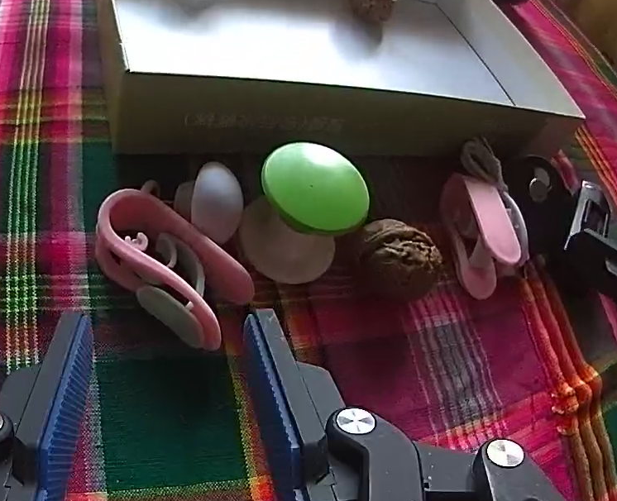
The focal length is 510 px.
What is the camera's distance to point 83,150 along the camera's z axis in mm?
158

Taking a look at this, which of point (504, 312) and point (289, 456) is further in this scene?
point (504, 312)

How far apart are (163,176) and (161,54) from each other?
0.07 meters

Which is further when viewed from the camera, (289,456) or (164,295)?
(164,295)

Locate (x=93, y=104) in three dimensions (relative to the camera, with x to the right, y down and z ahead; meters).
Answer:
(-0.077, -0.053, 0.167)

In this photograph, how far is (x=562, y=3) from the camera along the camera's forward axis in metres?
0.53

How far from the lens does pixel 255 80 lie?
150mm

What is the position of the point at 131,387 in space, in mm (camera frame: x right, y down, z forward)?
(-45, 37, 127)

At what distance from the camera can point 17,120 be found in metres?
0.15

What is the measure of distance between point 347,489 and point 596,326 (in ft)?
0.65

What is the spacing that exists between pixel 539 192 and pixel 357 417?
16.1cm

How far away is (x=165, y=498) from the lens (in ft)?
0.38

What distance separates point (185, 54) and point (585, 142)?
10.89 inches

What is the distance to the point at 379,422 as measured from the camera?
86mm

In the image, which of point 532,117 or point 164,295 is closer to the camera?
point 164,295

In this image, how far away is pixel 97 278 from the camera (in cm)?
13.8

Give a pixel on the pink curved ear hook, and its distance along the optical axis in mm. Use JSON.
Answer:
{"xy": [158, 254], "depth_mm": 141}

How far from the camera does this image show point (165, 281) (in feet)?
0.42
